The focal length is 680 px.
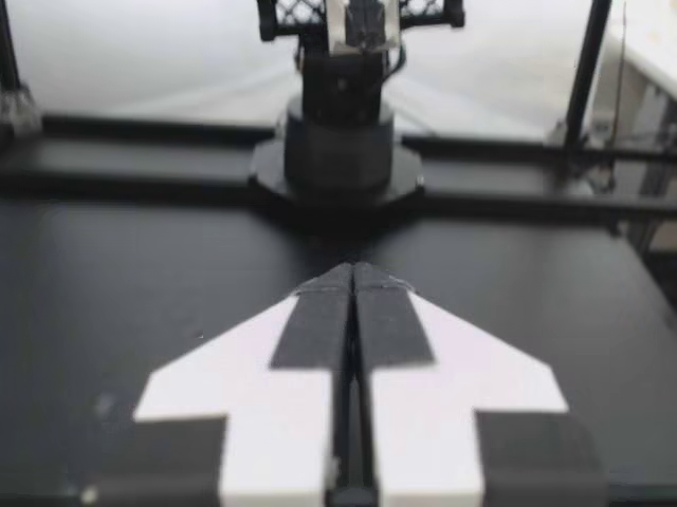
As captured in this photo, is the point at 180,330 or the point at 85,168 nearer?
the point at 180,330

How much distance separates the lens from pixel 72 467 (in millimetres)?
431

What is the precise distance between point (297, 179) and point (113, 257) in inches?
8.29

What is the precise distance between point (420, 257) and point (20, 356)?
362 mm

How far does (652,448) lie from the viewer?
1.543 ft

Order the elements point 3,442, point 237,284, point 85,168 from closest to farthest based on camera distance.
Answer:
point 3,442 < point 237,284 < point 85,168

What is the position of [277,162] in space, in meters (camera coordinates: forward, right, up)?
(0.785, -0.095, 0.102)

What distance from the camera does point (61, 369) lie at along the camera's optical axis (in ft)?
1.661

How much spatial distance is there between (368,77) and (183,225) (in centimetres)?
24.2

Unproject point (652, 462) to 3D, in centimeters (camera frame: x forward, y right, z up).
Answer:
(46.0, 20.0, -14.5)

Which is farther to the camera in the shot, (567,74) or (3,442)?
(567,74)

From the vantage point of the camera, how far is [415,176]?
76.7cm

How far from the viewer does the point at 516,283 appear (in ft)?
2.093

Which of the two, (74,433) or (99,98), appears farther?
(99,98)

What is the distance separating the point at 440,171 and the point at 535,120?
0.222 m

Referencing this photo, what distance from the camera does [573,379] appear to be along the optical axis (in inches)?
20.75

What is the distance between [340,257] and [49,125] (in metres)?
0.489

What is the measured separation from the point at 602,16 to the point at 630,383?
0.510m

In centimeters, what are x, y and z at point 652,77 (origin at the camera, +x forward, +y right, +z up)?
(129.9, 56.4, 33.3)

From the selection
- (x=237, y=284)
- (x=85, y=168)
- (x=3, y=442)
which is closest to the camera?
(x=3, y=442)

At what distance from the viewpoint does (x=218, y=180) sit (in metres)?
0.758

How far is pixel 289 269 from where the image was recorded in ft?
2.091

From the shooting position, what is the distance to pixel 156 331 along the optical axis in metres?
0.550
